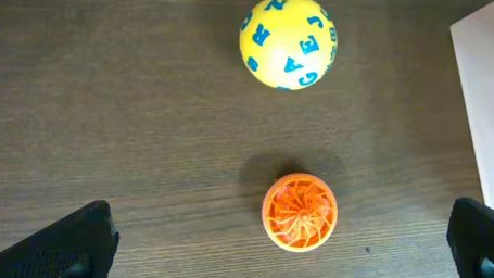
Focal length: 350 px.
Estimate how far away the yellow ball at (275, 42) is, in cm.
22.7
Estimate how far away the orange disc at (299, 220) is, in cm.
23.2
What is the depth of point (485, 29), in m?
0.263
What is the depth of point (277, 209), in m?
0.237
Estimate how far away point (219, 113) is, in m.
0.267
